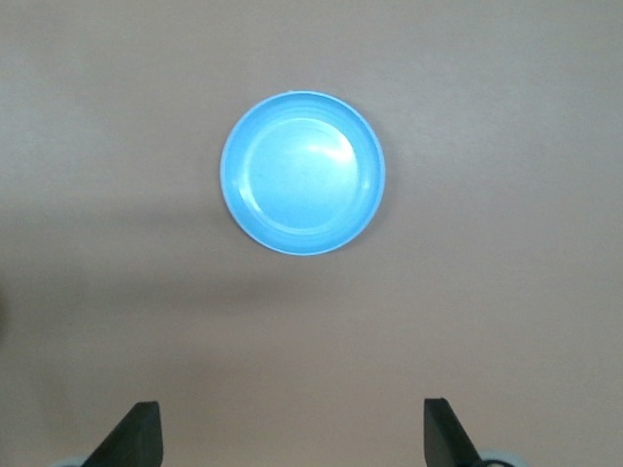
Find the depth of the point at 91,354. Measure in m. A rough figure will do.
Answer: 0.61
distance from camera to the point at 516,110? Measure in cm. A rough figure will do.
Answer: 54
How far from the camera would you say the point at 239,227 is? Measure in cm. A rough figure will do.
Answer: 58
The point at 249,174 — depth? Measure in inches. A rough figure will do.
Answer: 22
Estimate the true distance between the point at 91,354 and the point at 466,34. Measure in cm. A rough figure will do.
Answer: 64
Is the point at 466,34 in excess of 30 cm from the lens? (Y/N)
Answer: Y
